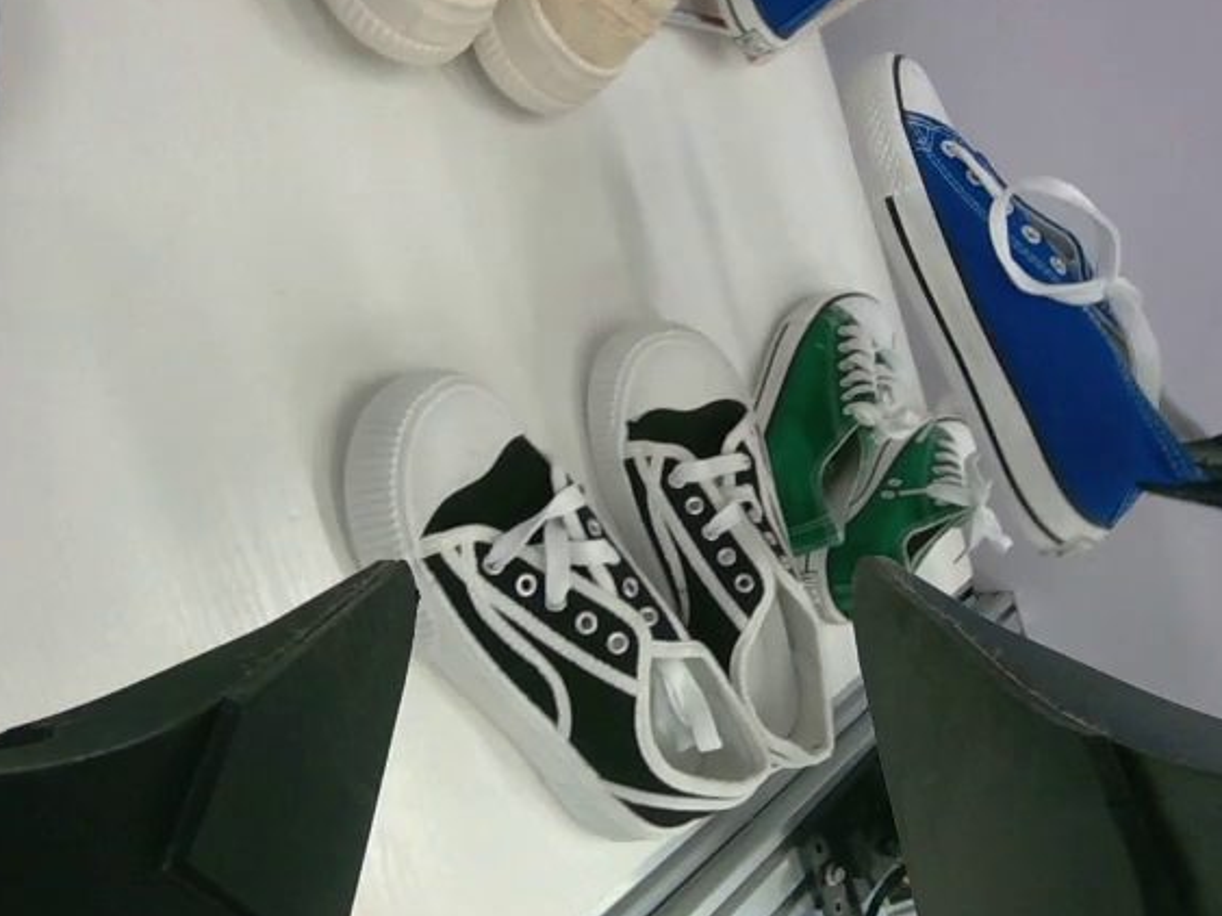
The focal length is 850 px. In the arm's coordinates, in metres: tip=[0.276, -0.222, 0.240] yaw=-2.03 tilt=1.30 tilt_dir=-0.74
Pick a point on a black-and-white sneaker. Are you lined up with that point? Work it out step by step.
Black-and-white sneaker: pixel (539, 621)
Going straight down, the gripper lands at: (203, 663)
Offset right in the picture ≈ 0.111 m
Offset up in the picture ≈ 0.021 m
Picture right, in the arm's axes = (cos(yaw), sin(yaw)) = (cos(-2.03), sin(-2.03)) = (-0.443, -0.896)
Picture up, in the arm's axes = (-sin(yaw), cos(yaw)) = (0.896, -0.443)
Move = offset right · picture right + offset up · picture up = 0.111 · (-0.443, -0.896) + 0.021 · (0.896, -0.443) = (-0.030, -0.109) m
Goal = tip + move = (0.276, -0.222) + (-0.030, -0.109) = (0.246, -0.331) m
Distance to move = √((-0.030)² + (-0.109)²) = 0.113 m
Lined up (within 0.02 m)? 0.113 ≥ 0.02, so no
